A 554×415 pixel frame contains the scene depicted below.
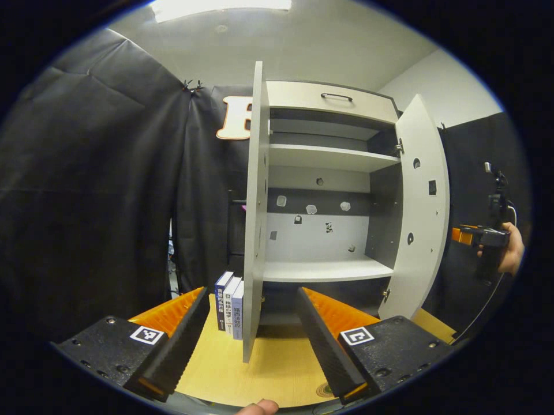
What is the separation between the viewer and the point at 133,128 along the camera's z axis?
1.435ft

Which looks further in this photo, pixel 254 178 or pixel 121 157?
pixel 121 157

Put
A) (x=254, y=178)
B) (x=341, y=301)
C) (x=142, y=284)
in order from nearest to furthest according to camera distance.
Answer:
(x=254, y=178), (x=142, y=284), (x=341, y=301)

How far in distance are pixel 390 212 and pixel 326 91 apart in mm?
556

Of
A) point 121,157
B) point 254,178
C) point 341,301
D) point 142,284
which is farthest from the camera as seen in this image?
point 341,301

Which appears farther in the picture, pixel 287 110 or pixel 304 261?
pixel 304 261

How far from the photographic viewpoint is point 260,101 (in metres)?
0.276

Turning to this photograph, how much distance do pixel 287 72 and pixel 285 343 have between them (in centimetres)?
254.9

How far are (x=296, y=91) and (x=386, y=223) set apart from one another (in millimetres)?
642

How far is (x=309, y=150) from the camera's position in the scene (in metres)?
0.555

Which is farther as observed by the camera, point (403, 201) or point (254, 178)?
point (403, 201)

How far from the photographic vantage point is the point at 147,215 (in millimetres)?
576

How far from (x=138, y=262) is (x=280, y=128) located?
839 mm

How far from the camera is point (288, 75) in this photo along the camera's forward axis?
1.585m

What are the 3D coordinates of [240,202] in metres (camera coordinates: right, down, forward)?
(-0.175, -0.027, 0.887)

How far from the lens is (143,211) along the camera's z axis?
1.798 ft

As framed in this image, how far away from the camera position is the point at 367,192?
2.601 ft

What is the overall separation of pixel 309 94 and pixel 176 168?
672 mm

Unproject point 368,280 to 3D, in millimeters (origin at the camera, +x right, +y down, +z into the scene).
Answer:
(412, 358, 681)

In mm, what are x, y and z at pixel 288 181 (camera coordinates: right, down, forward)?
(50, -127, 782)

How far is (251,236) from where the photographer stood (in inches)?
10.50

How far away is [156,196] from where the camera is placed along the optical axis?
62.6 cm

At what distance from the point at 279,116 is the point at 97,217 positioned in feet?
2.326
